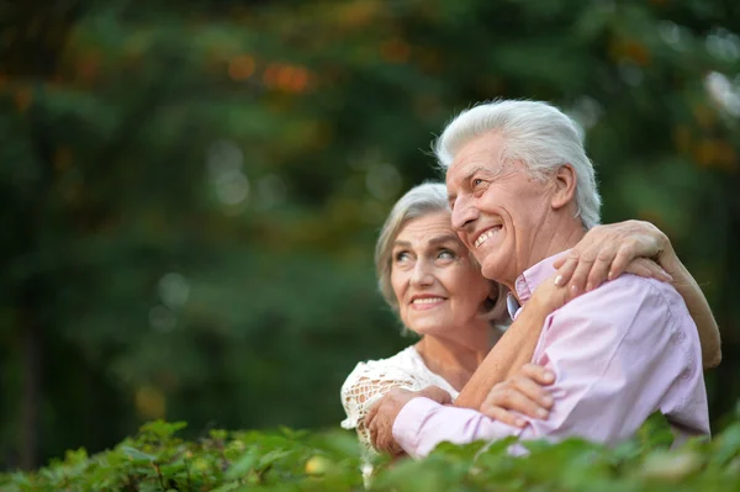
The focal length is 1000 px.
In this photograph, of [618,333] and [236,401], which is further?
[236,401]

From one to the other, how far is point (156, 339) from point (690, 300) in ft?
28.9

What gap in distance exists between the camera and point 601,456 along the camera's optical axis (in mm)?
2033

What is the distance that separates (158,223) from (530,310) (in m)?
10.4

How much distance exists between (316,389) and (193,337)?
1872mm

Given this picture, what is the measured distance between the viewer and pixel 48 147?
10.4 m

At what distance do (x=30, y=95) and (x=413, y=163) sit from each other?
4545mm

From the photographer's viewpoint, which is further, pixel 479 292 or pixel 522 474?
pixel 479 292

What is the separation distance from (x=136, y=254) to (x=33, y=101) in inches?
90.3

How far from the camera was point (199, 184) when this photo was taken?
41.8ft

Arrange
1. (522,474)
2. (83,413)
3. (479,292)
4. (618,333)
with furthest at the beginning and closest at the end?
(83,413) > (479,292) > (618,333) > (522,474)

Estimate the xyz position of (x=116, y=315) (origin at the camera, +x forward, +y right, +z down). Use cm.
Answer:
(1087, -276, 75)

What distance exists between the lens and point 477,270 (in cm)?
378

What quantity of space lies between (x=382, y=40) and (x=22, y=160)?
4318 millimetres

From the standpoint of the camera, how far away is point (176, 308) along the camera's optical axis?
37.5 ft

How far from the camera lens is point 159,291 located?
38.2 ft

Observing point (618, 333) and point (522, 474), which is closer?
point (522, 474)

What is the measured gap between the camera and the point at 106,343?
10805 mm

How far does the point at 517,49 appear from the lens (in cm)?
1116

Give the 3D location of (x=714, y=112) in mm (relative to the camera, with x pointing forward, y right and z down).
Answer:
(10602, 3660, -1414)

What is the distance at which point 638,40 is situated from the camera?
9594 millimetres

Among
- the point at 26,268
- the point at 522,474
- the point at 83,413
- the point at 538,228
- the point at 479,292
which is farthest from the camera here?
the point at 83,413

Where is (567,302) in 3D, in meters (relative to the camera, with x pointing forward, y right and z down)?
(2.74, 0.54, 0.16)
